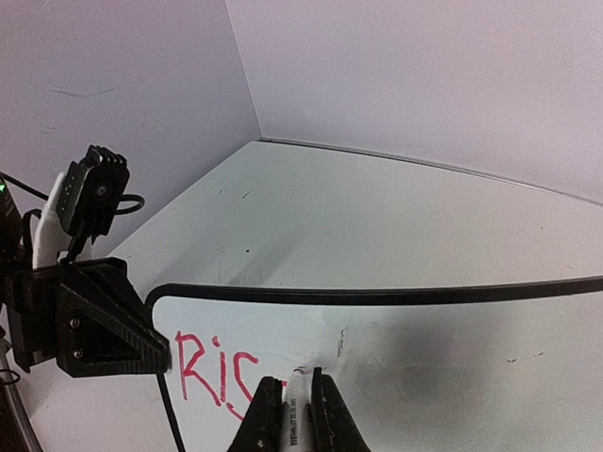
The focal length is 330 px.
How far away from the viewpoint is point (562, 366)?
10.7 cm

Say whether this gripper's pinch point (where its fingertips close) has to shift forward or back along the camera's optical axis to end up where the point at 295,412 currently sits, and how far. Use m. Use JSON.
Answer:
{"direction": "back", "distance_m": 0.019}

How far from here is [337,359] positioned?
0.444 feet

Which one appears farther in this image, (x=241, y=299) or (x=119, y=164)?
(x=119, y=164)

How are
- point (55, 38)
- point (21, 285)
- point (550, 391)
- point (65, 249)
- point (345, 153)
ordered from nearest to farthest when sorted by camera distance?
1. point (550, 391)
2. point (21, 285)
3. point (65, 249)
4. point (55, 38)
5. point (345, 153)

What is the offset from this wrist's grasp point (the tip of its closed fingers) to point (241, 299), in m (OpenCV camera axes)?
(-0.026, -0.018, 0.050)

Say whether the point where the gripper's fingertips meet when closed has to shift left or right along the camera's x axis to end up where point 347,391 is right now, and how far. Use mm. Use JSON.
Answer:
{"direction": "right", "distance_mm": 22}

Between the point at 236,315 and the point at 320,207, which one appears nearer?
the point at 236,315

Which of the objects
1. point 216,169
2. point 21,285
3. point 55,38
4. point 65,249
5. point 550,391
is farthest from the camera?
point 216,169

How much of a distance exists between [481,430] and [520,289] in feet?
0.244

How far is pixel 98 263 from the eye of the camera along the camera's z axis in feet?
0.664

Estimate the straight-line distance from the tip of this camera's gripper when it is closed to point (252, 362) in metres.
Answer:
0.059

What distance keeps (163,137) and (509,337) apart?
0.626 m

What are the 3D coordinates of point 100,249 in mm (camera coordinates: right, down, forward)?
(-360, 42, 530)

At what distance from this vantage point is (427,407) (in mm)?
126

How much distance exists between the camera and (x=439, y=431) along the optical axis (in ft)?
0.409

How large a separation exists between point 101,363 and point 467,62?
577 millimetres

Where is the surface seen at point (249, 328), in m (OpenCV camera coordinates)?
(-0.021, 0.048, 0.146)

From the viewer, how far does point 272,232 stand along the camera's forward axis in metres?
0.481

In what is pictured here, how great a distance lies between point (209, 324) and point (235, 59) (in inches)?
26.54

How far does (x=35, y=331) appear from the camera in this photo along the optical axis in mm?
146

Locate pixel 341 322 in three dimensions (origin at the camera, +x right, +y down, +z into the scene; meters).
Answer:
(0.020, 0.041, 0.134)

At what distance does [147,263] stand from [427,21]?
0.593 metres

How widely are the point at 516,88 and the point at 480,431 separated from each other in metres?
0.488

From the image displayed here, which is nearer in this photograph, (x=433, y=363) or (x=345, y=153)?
(x=433, y=363)

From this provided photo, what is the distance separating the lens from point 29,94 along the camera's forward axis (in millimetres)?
360

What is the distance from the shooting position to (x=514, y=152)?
45.4cm
